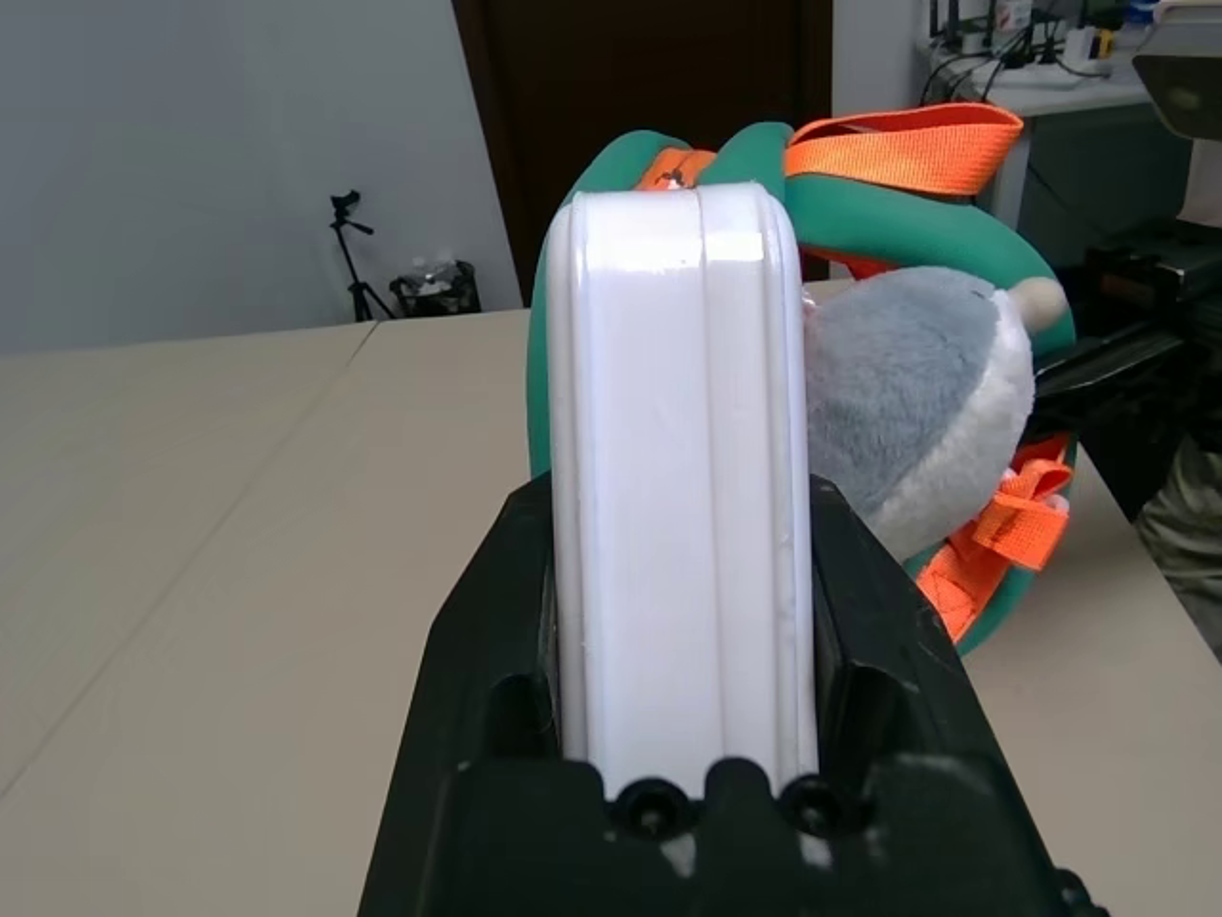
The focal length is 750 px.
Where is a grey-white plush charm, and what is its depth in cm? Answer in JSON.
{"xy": [919, 354], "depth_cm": 17.5}
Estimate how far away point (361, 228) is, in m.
2.365
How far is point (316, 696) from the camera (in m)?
0.379
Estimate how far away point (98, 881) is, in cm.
30.9
